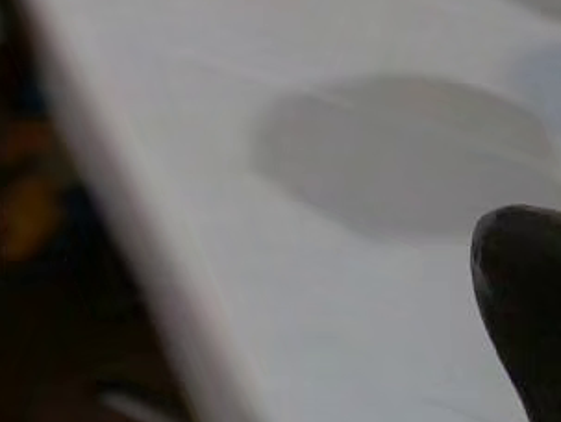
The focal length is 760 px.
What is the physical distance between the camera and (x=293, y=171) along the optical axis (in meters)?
0.241

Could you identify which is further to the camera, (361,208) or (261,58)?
(261,58)

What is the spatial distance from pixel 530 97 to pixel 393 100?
5.4 cm

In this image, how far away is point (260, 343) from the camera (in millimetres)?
189

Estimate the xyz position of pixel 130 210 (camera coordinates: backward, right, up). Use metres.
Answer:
(-0.248, -0.050, 0.000)

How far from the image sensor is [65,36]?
307mm

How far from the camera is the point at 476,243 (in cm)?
10.8

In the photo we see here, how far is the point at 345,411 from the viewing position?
176mm

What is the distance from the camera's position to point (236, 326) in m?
0.198

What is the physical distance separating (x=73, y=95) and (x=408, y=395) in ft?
0.602

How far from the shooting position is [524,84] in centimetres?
30.0

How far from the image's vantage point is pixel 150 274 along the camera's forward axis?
0.237 metres

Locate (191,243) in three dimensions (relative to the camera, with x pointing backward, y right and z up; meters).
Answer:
(-0.220, -0.026, -0.010)

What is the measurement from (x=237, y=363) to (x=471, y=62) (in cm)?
17.3

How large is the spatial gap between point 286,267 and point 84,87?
12.7 centimetres

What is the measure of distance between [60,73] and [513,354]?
255 millimetres

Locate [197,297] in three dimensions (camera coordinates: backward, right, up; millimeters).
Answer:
(-213, -24, -24)

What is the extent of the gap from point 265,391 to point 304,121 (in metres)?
0.106

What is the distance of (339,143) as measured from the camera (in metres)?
0.256
